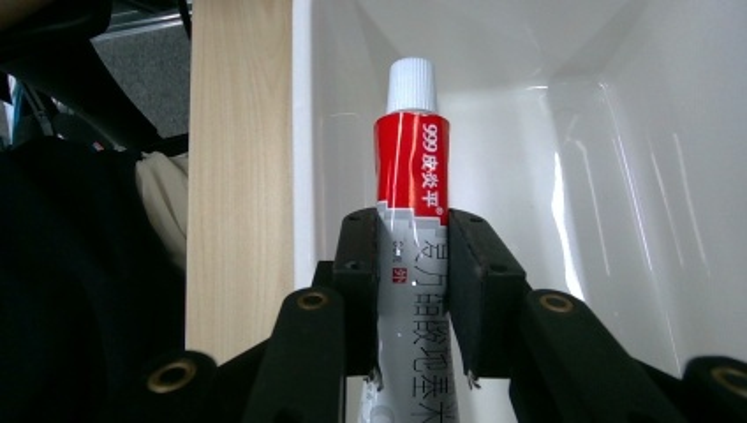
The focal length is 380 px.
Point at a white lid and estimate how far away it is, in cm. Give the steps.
Position in the image: (411, 73)
Edge pixels: (391, 86), (435, 84)
Size in the image = √((435 - 391)² + (86 - 84)²) = 44 px
Physical size ≈ 1.1 cm
Depth = focal length · physical size / size in the image = 380 · 1.1 / 44 = 9.5 cm
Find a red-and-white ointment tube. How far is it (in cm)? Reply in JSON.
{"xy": [411, 393], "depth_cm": 8.0}
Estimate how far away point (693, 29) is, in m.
0.175
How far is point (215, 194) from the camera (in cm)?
27.5
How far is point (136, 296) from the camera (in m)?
0.293
